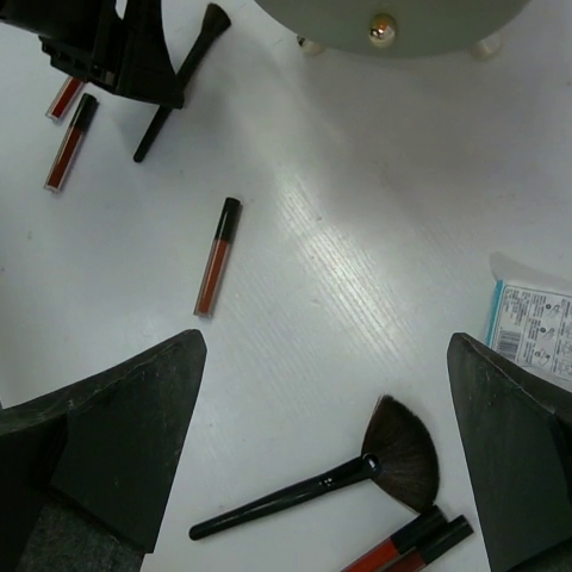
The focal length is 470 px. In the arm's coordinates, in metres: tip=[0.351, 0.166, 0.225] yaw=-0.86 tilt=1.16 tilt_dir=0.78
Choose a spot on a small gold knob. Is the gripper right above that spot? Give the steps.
Small gold knob: at (383, 30)
Where the gripper would land: (380, 386)
Offset right in the image ~ 0.013 m
Offset up in the image ~ 0.257 m
Image right, in the arm's axes = (cos(yaw), sin(yaw)) = (cos(-0.86), sin(-0.86)) = (0.652, -0.758)
Image up, in the arm's axes = (-sin(yaw), cos(yaw)) = (0.758, 0.652)
Move = offset right * image right + offset up * image up = 0.013 * (0.652, -0.758) + 0.257 * (0.758, 0.652) = (0.203, 0.158) m
New position = tip + move = (0.351, 0.166) + (0.203, 0.158) = (0.554, 0.324) m
Length of the move = sqrt(0.203**2 + 0.158**2) = 0.257 m
Lined up (within 0.02 m)? 0.257 >= 0.02, so no
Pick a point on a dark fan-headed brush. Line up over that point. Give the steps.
Dark fan-headed brush: at (398, 455)
Where the gripper would land: (380, 386)
Offset right in the image ~ 0.012 m
Offset up in the image ~ -0.047 m
Image right, in the arm's axes = (cos(yaw), sin(yaw)) = (cos(-0.86), sin(-0.86)) = (0.652, -0.758)
Image up, in the arm's axes = (-sin(yaw), cos(yaw)) = (0.758, 0.652)
Move = offset right * image right + offset up * image up = 0.012 * (0.652, -0.758) + (-0.047) * (0.758, 0.652) = (-0.028, -0.040) m
New position = tip + move = (0.351, 0.166) + (-0.028, -0.040) = (0.323, 0.126) m
Length of the move = sqrt((-0.028)**2 + (-0.040)**2) = 0.049 m
Lined up before moving (within 0.02 m)? 0.049 >= 0.02, so no
